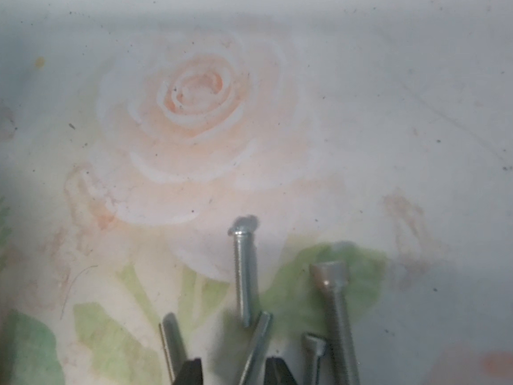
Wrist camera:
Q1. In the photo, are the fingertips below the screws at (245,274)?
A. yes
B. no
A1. A

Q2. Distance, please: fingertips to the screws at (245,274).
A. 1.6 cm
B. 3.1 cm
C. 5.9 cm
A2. B

